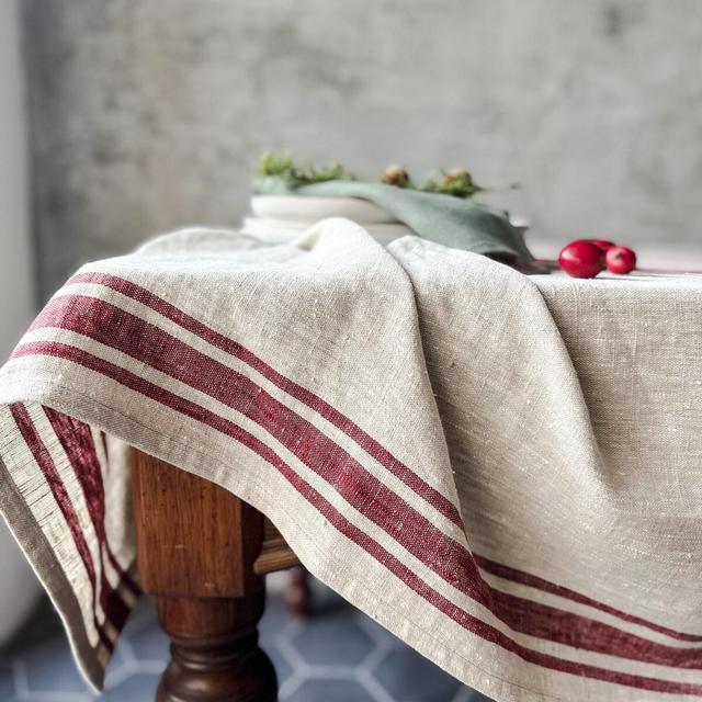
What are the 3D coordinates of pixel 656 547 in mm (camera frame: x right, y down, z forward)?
(177, 114, 432)

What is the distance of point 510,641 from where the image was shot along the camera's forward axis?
44cm

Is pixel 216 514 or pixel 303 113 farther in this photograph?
pixel 303 113

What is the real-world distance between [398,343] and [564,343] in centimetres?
10

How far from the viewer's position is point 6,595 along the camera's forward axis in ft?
4.09

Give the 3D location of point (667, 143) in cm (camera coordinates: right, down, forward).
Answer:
(59, -39, 139)

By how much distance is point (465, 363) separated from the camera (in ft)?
1.46

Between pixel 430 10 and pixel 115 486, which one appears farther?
pixel 430 10

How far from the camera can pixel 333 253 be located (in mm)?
520

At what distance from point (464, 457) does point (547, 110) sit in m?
1.11

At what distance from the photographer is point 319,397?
425mm

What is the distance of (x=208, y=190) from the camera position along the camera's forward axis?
1417 mm

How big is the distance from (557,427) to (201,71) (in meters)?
1.17

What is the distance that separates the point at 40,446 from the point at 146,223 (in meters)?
1.04

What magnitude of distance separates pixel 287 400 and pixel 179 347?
68mm

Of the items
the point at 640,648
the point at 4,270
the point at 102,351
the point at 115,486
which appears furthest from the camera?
the point at 4,270

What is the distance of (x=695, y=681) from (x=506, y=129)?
112 cm

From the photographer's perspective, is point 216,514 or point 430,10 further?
point 430,10

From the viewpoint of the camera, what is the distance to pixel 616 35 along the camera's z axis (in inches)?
53.5

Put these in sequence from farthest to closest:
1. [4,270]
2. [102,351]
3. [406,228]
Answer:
[4,270] > [406,228] > [102,351]

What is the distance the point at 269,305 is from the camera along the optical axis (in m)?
0.42

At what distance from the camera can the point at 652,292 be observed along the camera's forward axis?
0.46m

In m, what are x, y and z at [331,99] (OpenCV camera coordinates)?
(-0.04, -0.47, 1.39)
